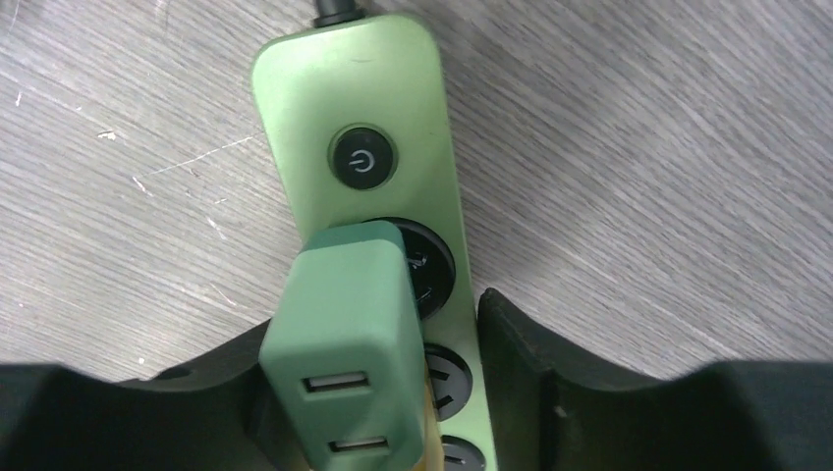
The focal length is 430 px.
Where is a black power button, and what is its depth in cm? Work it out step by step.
Position in the image: (362, 156)
Edges: (363, 128), (363, 189)
Apparent size = 189 − 128 = 61 px
Physical size ≈ 1.5 cm
Distance = focal length × physical size / apparent size = 430 × 1.5 / 61 = 10.6 cm
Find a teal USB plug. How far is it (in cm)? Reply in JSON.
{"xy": [342, 353], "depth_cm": 7.6}
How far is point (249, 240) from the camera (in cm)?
15.1
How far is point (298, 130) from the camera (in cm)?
10.2
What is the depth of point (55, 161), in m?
0.137
